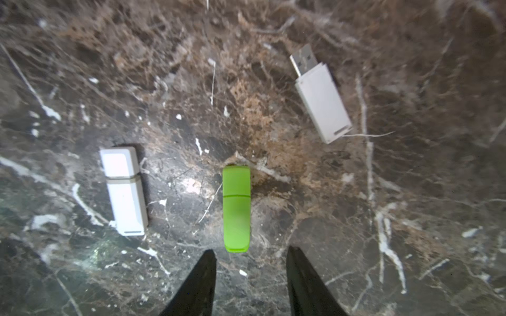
the green USB drive at 236,207 vs the capped white drive at 124,191 gripper proximity ... green USB drive
